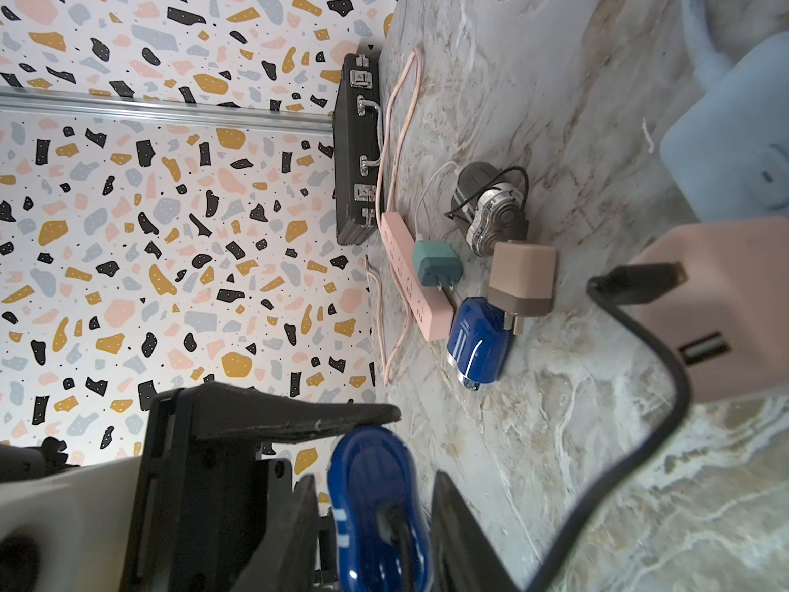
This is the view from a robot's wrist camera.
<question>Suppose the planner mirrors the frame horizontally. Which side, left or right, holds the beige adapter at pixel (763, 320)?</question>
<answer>Left.</answer>
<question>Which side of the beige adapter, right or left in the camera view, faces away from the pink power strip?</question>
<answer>Right.</answer>
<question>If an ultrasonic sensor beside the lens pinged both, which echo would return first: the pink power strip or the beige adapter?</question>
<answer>The beige adapter.</answer>
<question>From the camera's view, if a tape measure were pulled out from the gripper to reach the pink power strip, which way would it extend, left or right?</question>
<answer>Right.</answer>
